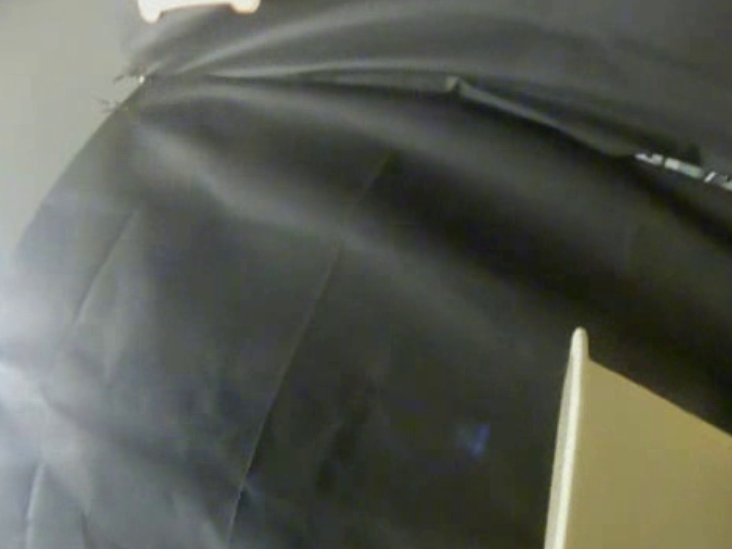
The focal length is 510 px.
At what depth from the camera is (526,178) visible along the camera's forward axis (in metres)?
0.68

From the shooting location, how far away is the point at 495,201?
0.68 metres

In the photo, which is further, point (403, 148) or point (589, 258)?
point (403, 148)

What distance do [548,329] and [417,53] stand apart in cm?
52.5

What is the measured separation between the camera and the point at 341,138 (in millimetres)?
788

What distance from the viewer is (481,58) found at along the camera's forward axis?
0.69m

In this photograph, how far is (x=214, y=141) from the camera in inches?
33.83

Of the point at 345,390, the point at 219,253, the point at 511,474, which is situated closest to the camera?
the point at 511,474

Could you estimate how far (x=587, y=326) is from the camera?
57.3cm

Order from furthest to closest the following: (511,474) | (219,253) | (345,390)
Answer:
1. (219,253)
2. (345,390)
3. (511,474)

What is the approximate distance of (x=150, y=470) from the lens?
62.7 cm

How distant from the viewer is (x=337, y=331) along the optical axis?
2.121 ft

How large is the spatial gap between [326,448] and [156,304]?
0.37 meters

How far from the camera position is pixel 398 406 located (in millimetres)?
584

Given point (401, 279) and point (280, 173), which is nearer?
point (401, 279)

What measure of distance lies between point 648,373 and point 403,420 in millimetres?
305

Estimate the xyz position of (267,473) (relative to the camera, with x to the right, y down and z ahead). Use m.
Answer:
(-0.135, 0.264, 0.584)

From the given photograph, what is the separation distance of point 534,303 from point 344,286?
0.799ft

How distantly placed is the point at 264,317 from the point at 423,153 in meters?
0.34

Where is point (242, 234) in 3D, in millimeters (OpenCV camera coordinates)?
(-185, -74, 750)

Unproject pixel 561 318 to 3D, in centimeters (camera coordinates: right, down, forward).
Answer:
(23.3, 5.8, 58.3)

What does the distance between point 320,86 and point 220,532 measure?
77.6 cm
